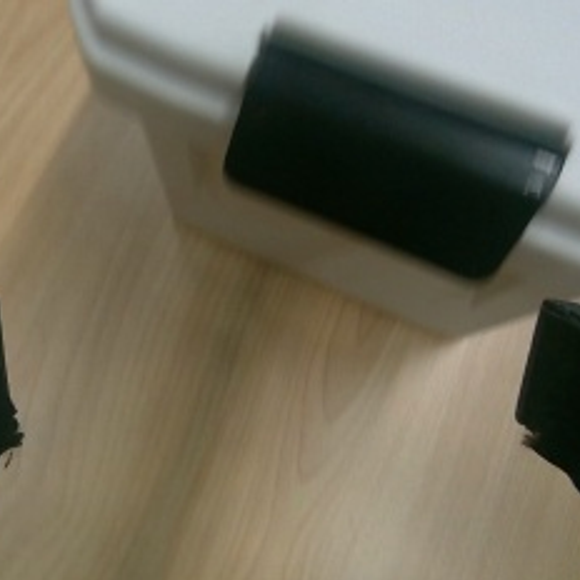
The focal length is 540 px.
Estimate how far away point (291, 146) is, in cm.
12.2
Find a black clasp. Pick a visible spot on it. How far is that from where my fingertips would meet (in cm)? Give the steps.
Where the fingertips would meet: at (258, 336), depth ≈ 11.4 cm
Black clasp: at (396, 171), depth ≈ 11.8 cm
Forward = object depth - fingertip depth = 11.8 - 11.4 = 0.4 cm
Right of the fingertips ≈ 3.0 cm
Down from the fingertips ≈ -3.6 cm
Distance = √(forward² + right² + down²) = √(0.4² + 3.0² + (-3.6)²) = 4.7 cm
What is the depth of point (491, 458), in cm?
23.7
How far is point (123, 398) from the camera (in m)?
0.251
